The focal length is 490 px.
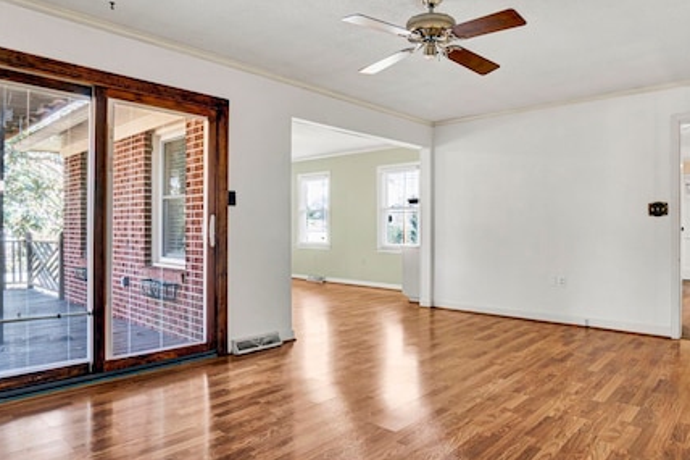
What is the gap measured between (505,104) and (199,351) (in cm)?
415

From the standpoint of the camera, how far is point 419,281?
6.92 metres

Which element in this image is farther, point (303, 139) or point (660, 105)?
point (303, 139)

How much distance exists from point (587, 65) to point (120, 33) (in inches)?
148

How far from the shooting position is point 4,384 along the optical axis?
127 inches

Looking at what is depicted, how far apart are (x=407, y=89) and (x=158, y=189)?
258cm

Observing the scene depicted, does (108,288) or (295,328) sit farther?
(295,328)

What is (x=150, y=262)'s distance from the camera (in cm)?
408

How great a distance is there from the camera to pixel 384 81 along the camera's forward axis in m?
4.77

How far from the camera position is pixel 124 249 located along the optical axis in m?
3.84

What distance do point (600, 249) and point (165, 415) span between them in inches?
176

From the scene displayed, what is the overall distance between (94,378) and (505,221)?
4.55 m

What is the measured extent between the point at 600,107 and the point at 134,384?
5112 millimetres

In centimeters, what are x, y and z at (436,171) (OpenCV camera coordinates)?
(124, -78, 661)

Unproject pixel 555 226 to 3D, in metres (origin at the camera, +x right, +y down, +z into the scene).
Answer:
(2.40, -0.04, 5.49)

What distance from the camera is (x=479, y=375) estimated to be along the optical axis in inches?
141

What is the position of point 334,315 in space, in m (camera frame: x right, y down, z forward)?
(-0.12, 1.07, 6.17)

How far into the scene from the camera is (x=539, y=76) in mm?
4536

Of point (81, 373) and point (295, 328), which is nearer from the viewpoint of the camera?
point (81, 373)

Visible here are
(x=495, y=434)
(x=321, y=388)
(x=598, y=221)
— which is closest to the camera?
(x=495, y=434)

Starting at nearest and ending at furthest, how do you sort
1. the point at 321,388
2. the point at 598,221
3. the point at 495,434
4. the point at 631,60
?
the point at 495,434 → the point at 321,388 → the point at 631,60 → the point at 598,221

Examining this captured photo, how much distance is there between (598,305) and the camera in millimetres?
5152

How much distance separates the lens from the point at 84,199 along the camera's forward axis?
3.61 metres
